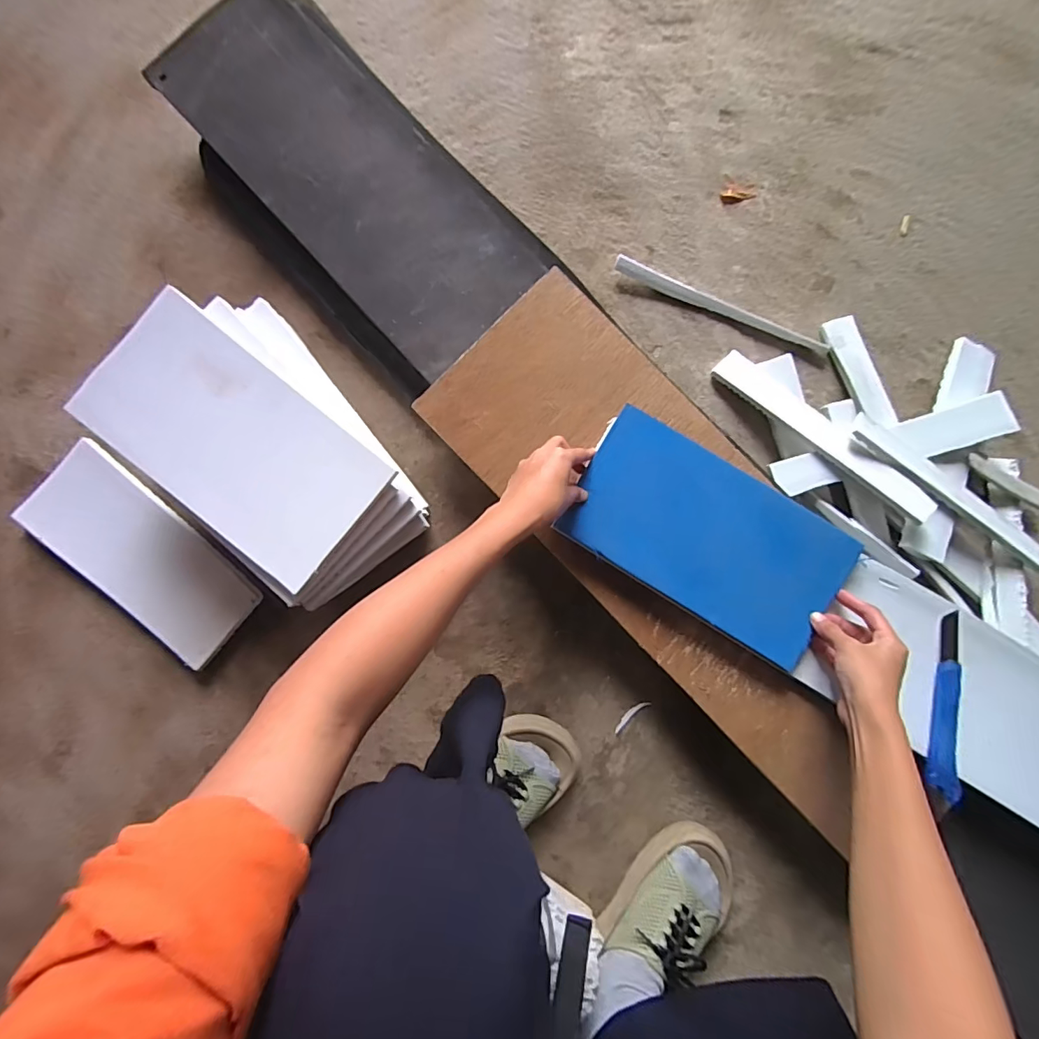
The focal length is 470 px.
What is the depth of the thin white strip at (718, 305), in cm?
58.6
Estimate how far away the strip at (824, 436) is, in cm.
54.8
